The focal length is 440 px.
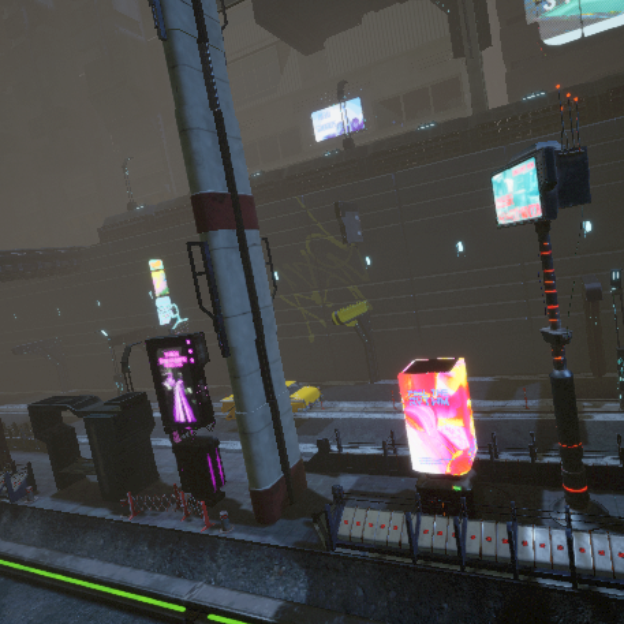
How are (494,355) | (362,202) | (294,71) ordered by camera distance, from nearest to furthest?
(494,355)
(362,202)
(294,71)

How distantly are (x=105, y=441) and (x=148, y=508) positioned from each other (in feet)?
10.1

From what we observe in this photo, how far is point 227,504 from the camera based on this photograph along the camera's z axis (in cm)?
1585

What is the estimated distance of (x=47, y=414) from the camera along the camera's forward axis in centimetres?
2064

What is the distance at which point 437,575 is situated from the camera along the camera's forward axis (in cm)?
1048

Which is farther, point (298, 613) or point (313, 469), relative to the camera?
point (313, 469)

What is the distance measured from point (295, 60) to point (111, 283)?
26.6 m

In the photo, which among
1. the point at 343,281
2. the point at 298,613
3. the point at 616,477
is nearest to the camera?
the point at 298,613

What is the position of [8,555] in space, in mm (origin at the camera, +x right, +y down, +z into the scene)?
(-10217, 8261, 16558)

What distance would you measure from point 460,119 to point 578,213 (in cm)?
793

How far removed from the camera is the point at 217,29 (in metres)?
13.7

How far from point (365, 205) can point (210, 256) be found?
14.1 metres

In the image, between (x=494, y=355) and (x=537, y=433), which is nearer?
(x=537, y=433)

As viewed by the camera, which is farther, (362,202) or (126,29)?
(126,29)

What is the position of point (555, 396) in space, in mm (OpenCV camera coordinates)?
(6309, 2183, 10749)

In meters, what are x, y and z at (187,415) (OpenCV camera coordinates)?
(-4.21, 3.56, 15.91)

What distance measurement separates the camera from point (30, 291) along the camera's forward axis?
140ft

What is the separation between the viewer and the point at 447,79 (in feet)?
115

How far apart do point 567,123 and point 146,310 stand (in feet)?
103

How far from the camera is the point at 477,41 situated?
2296cm

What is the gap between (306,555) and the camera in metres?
12.4

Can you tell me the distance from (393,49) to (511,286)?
26.6 m

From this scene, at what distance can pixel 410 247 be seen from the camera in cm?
2425
